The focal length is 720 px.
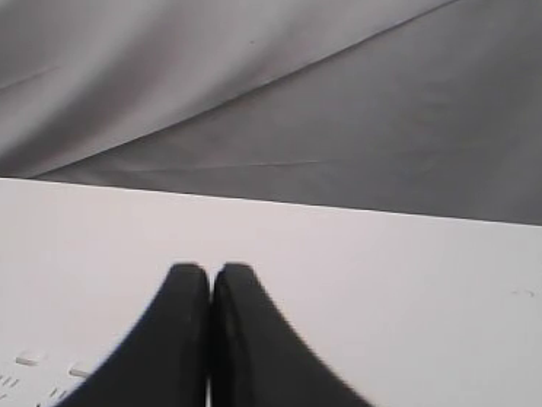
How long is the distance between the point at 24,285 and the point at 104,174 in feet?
2.93

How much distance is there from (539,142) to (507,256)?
615 mm

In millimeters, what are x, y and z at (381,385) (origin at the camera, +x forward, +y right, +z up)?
(495, 71, -119)

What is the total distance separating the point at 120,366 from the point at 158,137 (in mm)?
1356

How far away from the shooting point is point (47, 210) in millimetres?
758

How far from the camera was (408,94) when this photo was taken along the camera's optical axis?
1235mm

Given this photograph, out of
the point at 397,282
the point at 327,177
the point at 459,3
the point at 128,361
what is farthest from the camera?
the point at 327,177

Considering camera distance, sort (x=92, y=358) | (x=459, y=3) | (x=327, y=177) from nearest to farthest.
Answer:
(x=92, y=358) → (x=459, y=3) → (x=327, y=177)

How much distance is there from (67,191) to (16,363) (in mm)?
367

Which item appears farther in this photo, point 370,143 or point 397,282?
point 370,143

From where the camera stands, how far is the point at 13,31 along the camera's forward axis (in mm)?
1380

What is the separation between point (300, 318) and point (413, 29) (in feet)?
2.46

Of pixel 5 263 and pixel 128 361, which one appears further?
pixel 5 263

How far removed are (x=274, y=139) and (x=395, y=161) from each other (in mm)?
222

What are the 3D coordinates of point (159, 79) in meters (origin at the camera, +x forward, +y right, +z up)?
(1.354, -0.213, 0.238)

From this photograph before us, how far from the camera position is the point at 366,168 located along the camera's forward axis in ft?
4.33

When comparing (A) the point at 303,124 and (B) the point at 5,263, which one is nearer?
(B) the point at 5,263

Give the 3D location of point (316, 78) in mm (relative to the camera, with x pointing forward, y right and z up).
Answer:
(1271, 81, 222)

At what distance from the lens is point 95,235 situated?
27.59 inches

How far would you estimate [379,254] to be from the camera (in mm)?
660

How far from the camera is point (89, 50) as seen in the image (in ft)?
4.45

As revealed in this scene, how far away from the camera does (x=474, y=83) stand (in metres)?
1.20

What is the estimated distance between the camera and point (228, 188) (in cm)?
142.2
